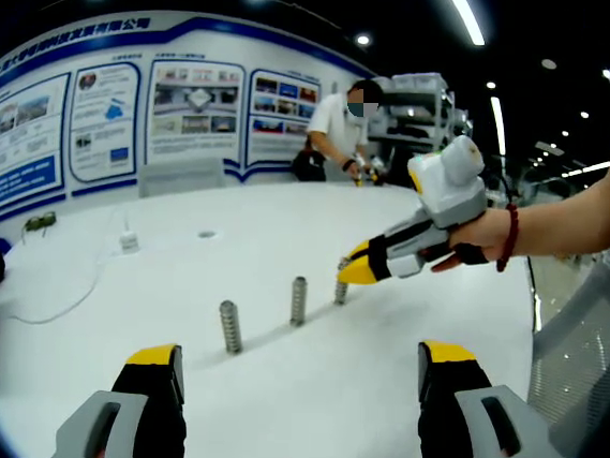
Input: Which object, the surface at (293, 57) or the surface at (255, 210), has more distance to the camera?
Output: The surface at (293, 57)
Input: From where the camera stands, is the surface at (262, 296) or the surface at (283, 55) closer?
Output: The surface at (262, 296)
Input: What's the spatial distance between the surface at (440, 138) and the surface at (262, 296)? Use cm. Round it.
Output: 225 cm
Input: Which of these is closer to the viewer: the surface at (440, 138) or the surface at (432, 161)?
Output: The surface at (432, 161)
Input: how far between the surface at (238, 294) and the surface at (255, 210)
Use cm. Round it.
Output: 42 cm
Input: How far back from the lens is the surface at (238, 294)? Use cm. Round it.
Output: 28 cm
Input: How far does the surface at (293, 57) sit from the surface at (432, 161)? Use cm. Round it.
Output: 280 cm
